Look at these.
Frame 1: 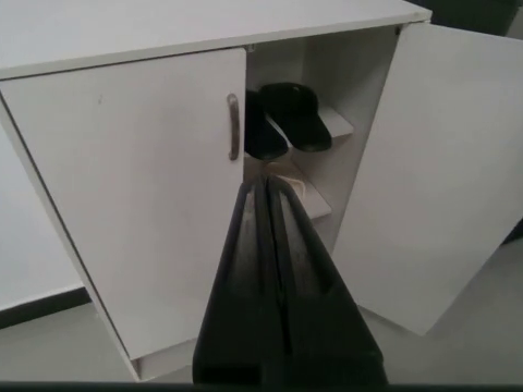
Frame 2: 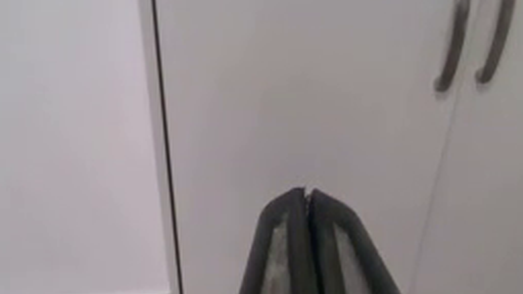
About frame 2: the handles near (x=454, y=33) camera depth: 597 mm
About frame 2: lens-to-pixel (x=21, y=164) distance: 1006 mm
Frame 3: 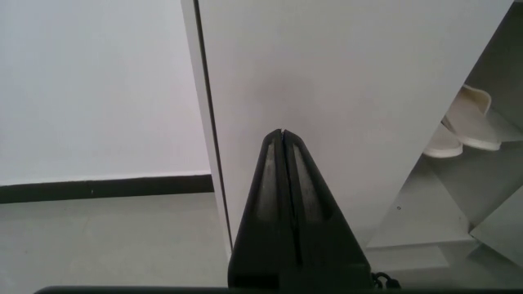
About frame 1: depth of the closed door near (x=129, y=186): 481 mm
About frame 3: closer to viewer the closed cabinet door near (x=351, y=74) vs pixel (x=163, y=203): The closed cabinet door near (x=351, y=74)
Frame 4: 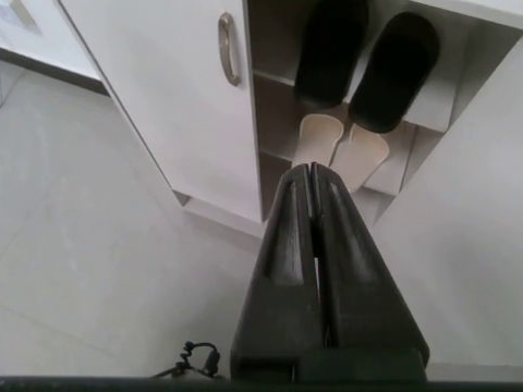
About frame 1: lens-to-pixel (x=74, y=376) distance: 879 mm
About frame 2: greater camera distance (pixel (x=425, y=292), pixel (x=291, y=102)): Pixel (x=425, y=292)
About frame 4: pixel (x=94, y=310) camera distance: 1091 mm
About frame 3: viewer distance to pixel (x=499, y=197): 539 mm
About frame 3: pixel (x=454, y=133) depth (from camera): 443 mm
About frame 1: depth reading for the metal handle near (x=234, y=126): 475 mm
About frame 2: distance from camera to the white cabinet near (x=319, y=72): 610 mm
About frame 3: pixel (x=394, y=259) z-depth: 676 mm
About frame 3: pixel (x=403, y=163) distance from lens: 354 mm
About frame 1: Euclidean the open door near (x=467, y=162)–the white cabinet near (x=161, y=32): 501 mm
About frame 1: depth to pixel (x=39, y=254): 881 mm
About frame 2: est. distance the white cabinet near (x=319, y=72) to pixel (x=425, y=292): 361 mm
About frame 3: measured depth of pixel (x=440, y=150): 412 mm
